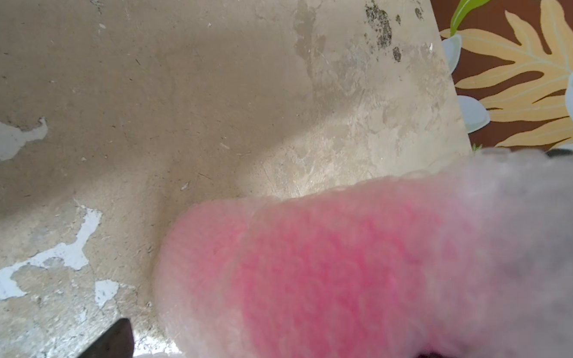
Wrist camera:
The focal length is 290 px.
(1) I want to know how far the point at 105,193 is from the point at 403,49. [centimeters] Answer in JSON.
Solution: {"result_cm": 40}
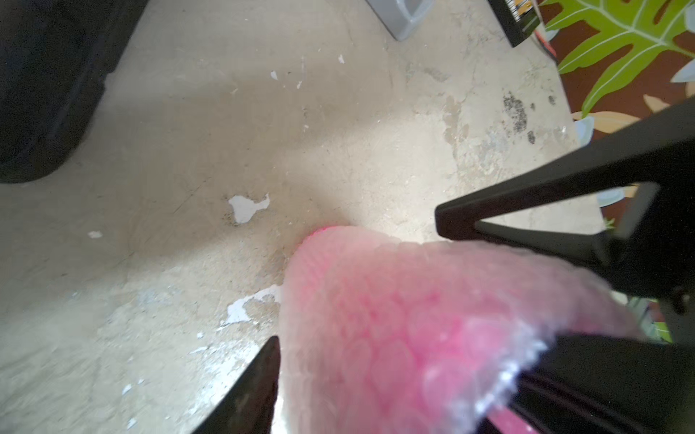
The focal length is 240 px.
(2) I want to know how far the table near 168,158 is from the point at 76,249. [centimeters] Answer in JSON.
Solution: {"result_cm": 7}
